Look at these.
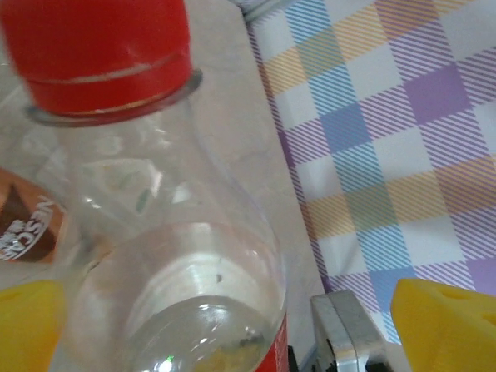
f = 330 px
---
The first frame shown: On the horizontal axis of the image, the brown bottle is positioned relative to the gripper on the left.
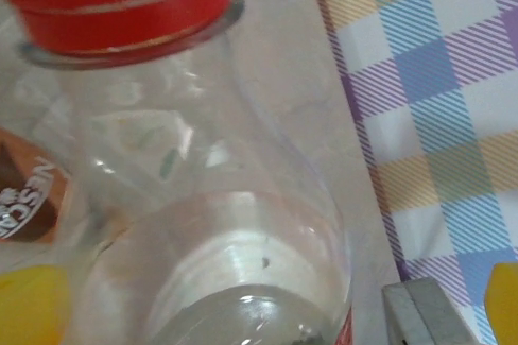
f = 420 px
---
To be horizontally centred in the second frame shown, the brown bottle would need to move right.
